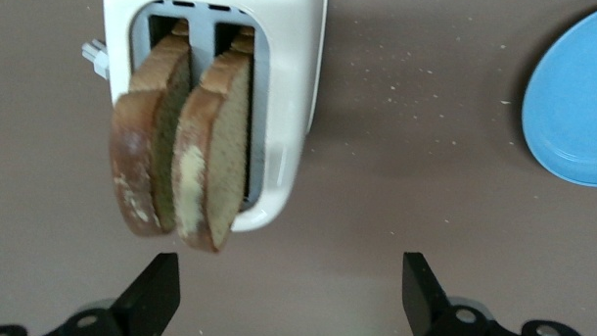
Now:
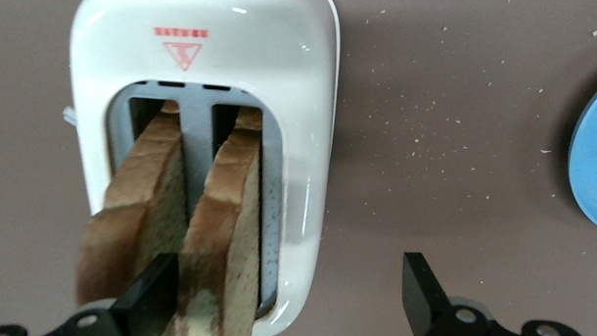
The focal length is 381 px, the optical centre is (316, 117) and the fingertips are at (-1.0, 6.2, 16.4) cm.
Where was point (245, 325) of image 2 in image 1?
[228, 203]
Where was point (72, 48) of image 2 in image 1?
out of view
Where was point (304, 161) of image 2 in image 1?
[288, 73]
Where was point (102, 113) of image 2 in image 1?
[127, 25]
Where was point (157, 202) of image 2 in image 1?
[168, 92]
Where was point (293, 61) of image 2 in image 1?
out of view
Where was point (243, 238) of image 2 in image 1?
[229, 125]
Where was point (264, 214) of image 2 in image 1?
[253, 119]
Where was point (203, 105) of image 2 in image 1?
[208, 23]
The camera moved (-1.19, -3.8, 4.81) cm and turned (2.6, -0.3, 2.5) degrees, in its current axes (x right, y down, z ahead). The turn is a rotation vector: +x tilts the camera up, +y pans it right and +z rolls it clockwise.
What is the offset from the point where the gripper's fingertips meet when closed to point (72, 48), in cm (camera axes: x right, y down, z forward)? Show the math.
Same point in image 1: out of view, so can't triangulate
Depth ≈ 17.8 cm
Right of the camera = (x - centre x) * depth / focal length = (72 - 316) * 17.8 / 381 = -11.4 cm
Down from the camera = (y - centre y) * depth / focal length = (48 - 117) * 17.8 / 381 = -3.2 cm
Offset = (right, down, depth) - fingertips = (-11.4, -3.2, 17.8) - (-1.0, 6.2, 16.4) = (-10.4, -9.4, 1.4) cm
Would closing now pinch that exact spot? no
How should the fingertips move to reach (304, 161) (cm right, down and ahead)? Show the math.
Same point in image 1: (288, 73)
Lens distortion: small
With the camera's turn undone = (288, 73) rotated by (-2.6, 0.3, -2.5) degrees = (289, 92)
Shift in y = 92 - 161 = -69 px
Pixels from centre = 92 - 117 = -25 px
Depth = (focal length * move down - pixels from centre * move ahead) / shift = (381 * (-3.8) - (-25) * 4.81) / (-69) = (-1447.8 - (-120.25)) / (-69) = -1327.55 / (-69) = 19.2 cm
Right of the camera = (x - centre x) * depth / focal length = (304 - 316) * 19.2 / 381 = -0.6 cm
Down from the camera = (y - centre y) * depth / focal length = (161 - 117) * 19.2 / 381 = 2.2 cm
Offset = (right, down, depth) - fingertips = (-0.6, 2.2, 19.2) - (-1.0, 6.2, 16.4) = (0.4, -4.0, 2.8) cm
Would closing now pinch that exact spot? no
